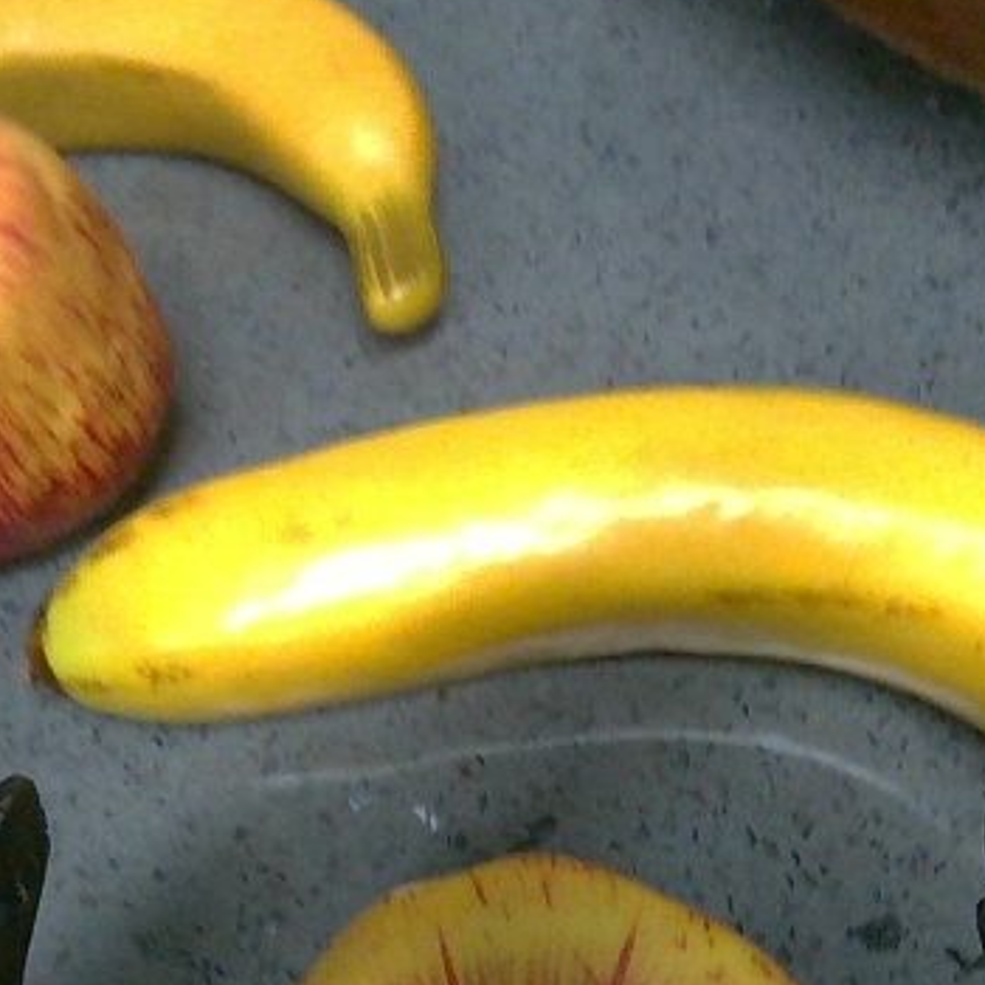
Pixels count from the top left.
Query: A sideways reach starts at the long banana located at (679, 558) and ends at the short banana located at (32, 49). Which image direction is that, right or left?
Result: left
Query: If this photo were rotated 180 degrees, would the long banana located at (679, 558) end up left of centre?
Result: yes
